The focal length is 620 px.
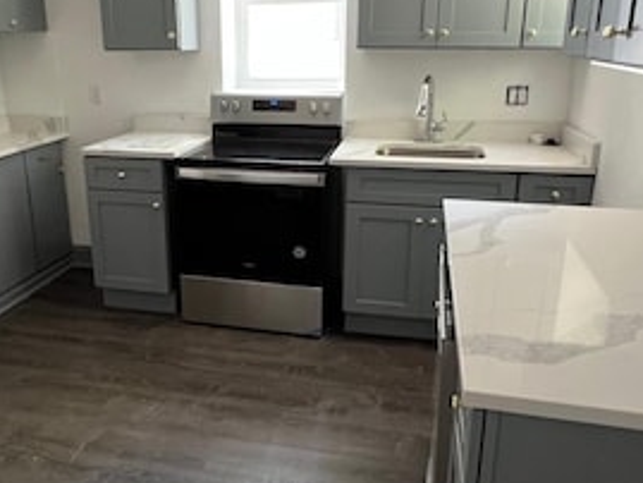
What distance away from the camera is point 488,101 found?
3.31 meters

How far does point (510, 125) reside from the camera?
10.9 feet

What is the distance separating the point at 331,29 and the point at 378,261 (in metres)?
1.37

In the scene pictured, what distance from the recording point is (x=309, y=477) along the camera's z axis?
220 cm

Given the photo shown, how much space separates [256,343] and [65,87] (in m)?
2.03

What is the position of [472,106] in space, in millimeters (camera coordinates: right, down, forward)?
(764, -716, 3332)

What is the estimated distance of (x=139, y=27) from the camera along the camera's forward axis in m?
3.25

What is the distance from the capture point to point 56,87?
3.72 metres

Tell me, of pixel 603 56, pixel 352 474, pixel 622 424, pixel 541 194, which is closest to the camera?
pixel 622 424

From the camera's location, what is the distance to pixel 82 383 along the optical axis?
2699 millimetres

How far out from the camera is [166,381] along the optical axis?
108 inches

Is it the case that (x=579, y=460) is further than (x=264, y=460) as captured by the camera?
No

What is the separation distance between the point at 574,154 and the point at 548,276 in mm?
1615

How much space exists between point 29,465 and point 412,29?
8.12 ft

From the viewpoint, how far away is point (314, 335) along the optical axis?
3.19 metres

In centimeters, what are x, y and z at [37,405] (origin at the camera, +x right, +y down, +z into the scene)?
(-119, 68, 252)

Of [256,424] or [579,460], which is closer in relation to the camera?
[579,460]

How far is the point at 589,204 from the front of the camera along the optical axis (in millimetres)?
2845

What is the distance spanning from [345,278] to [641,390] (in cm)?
206

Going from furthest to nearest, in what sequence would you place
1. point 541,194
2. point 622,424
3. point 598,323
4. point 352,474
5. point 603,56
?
point 541,194 → point 352,474 → point 603,56 → point 598,323 → point 622,424

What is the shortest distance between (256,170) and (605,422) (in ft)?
7.27

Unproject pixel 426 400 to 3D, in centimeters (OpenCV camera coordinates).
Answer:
(42, 65, 268)

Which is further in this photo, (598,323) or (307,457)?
(307,457)
